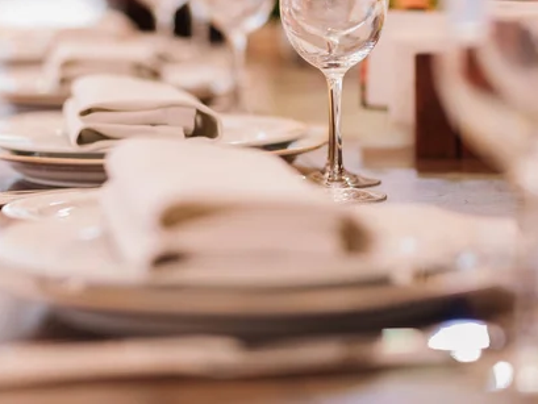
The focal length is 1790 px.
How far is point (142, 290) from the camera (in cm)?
88.1
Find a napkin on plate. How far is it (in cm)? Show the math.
Location: (219, 205)
Endpoints: (103, 190), (363, 229)
Size in pixels = sqrt((363 - 103)**2 + (229 - 190)**2) = 263 px
Real size ~ 13.2 cm
Depth = focal length * real size / size in pixels = 1790 * 13.2 / 263 = 89.8 cm
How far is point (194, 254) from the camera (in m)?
0.90
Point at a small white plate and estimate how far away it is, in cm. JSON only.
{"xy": [95, 166], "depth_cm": 129.9}
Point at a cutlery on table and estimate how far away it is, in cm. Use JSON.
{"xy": [187, 361], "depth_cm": 85.1}
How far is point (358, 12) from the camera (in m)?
1.25
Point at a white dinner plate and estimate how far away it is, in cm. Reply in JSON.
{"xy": [261, 296], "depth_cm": 88.4}
